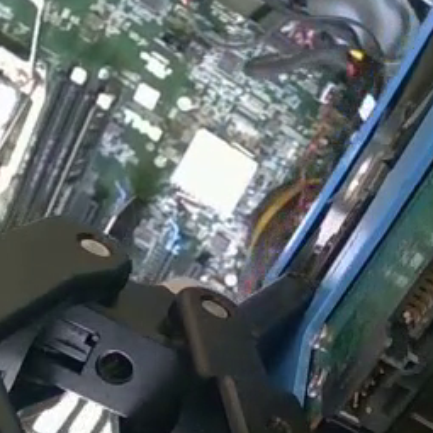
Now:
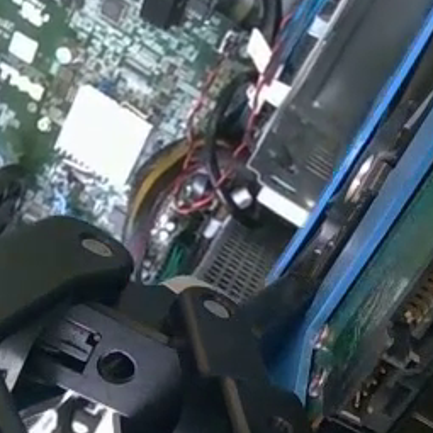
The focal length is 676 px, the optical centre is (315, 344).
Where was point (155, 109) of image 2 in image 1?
[260, 149]
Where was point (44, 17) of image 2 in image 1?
[167, 71]
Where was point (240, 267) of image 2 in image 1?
hidden
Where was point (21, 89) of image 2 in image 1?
[141, 131]
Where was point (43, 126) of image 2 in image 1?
[159, 163]
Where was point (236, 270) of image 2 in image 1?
hidden
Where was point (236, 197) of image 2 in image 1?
hidden
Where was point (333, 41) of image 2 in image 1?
out of view
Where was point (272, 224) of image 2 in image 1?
hidden
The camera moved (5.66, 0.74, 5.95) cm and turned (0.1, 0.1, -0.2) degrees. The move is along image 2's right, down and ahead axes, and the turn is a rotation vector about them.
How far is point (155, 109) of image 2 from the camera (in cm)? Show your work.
In image 1: (260, 149)
Lens distortion: small
With the camera's turn undone = (260, 149) rotated by (-0.1, -0.1, 0.2) degrees = (260, 150)
Shift in x = 260 - 155 = 105 px
Pixels from centre = 260 - 315 = -55 px
Depth = (focal length * move right - pixels from centre * move ahead) / shift = (676 * 5.66 - (-55) * 5.95) / 105 = (3826.16 - (-327.25)) / 105 = 4153.41 / 105 = 39.6 cm
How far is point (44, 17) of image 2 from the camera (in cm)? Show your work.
In image 1: (167, 71)
Lens distortion: too large to triangulate
Estimated depth: about 37.2 cm
